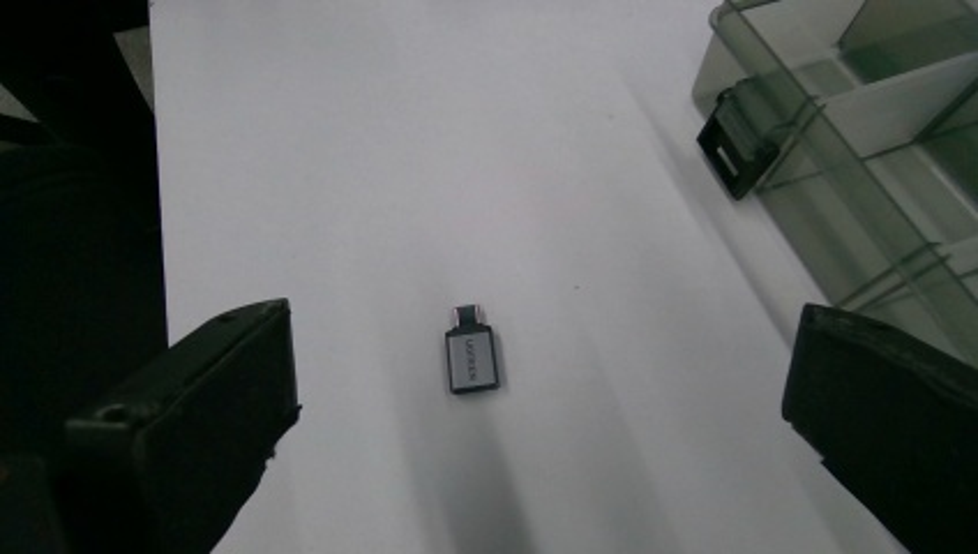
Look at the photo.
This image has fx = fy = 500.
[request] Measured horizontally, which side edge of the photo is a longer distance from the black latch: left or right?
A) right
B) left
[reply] B) left
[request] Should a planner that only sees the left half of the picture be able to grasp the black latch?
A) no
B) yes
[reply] A) no
